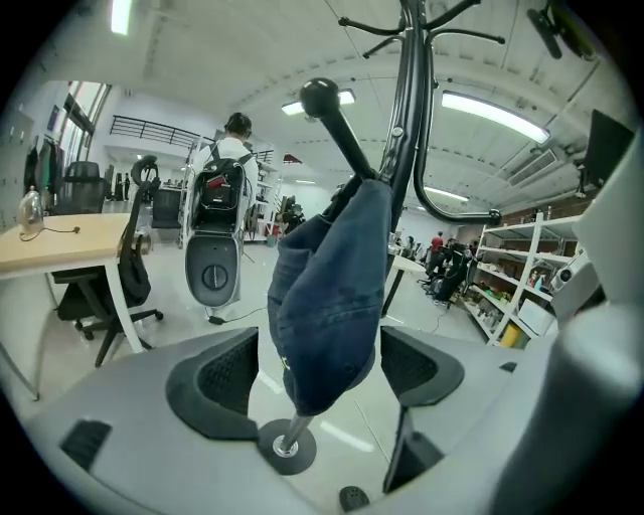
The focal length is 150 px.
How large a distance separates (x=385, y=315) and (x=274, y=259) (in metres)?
2.131

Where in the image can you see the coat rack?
(409, 121)

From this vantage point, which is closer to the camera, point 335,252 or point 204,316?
point 335,252

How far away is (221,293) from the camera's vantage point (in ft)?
2.748

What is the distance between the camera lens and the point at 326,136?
2.860m

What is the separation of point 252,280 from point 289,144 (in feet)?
11.859

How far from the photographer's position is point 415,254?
4.460 m

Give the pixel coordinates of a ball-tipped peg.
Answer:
[323, 95]

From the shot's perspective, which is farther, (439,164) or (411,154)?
(439,164)

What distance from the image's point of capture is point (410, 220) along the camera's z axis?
4400 millimetres

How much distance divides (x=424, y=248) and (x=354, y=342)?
5397 millimetres

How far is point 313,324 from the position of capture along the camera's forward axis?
85mm

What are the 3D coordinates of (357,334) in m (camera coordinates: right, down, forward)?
(0.023, 0.050, 0.088)

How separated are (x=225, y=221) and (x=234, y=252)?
19.3 cm

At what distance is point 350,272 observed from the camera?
0.092 metres

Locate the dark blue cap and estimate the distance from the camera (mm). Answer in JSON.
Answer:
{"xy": [327, 293], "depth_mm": 89}

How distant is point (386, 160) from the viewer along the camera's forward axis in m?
0.141

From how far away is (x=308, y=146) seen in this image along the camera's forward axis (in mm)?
3411

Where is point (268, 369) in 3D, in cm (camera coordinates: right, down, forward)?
(-35.4, 75.8, 83.3)

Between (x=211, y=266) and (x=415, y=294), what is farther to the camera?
(x=415, y=294)
